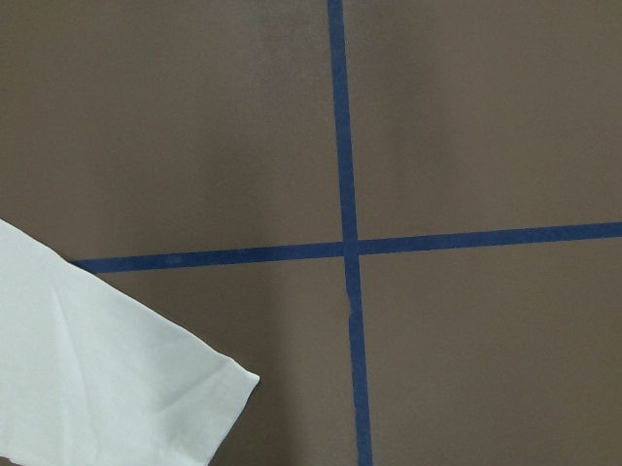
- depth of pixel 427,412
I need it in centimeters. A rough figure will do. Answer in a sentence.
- Pixel 427,412 has a depth from the camera of 30 cm.
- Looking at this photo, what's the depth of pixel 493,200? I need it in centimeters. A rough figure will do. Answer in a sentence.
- The distance from the camera to pixel 493,200 is 30 cm.
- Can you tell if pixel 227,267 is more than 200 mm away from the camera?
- yes
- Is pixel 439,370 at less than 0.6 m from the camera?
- yes
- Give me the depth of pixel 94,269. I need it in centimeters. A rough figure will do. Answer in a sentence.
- From the viewpoint of this photo, pixel 94,269 is 31 cm away.
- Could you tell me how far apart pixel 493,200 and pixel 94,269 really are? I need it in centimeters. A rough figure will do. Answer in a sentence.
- The straight-line distance between pixel 493,200 and pixel 94,269 is 27 cm.
